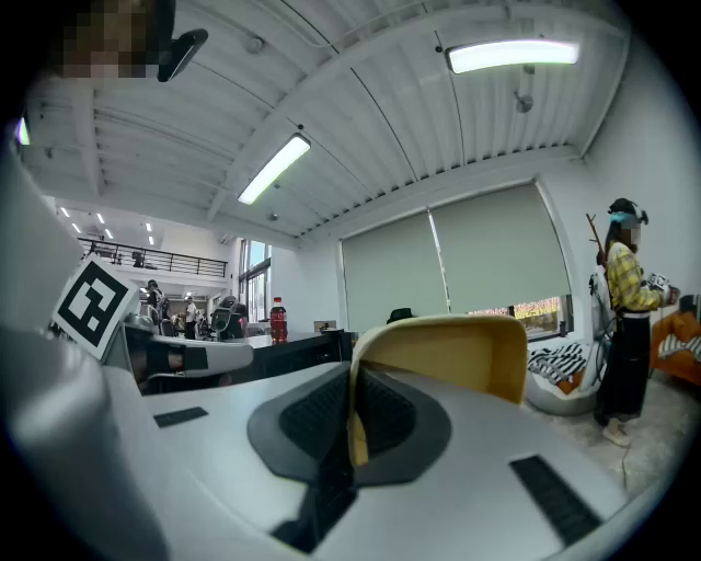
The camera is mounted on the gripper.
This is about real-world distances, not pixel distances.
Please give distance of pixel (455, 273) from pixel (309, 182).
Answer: ~2.33 m
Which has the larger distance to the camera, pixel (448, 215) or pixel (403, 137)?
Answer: pixel (448, 215)
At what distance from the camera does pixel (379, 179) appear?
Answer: ~2.11 m
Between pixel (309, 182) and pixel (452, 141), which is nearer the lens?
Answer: pixel (452, 141)
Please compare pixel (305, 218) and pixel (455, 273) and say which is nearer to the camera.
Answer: pixel (455, 273)
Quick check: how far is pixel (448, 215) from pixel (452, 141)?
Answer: ~1.00 m
